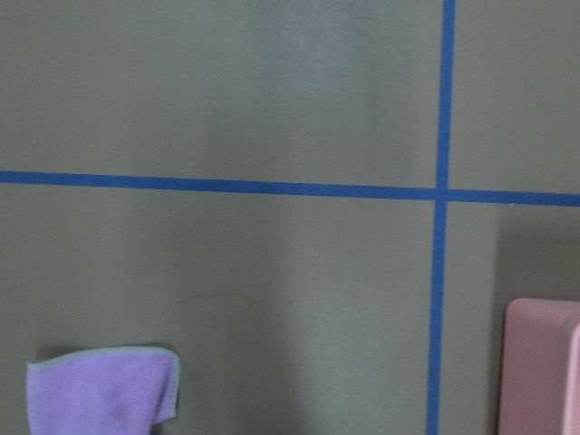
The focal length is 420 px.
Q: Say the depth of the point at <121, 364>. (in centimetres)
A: 34
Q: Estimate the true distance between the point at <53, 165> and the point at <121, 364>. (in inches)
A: 7
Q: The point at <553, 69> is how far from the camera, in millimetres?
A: 336
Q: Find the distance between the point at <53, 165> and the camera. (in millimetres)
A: 353
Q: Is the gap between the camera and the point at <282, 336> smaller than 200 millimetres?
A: No
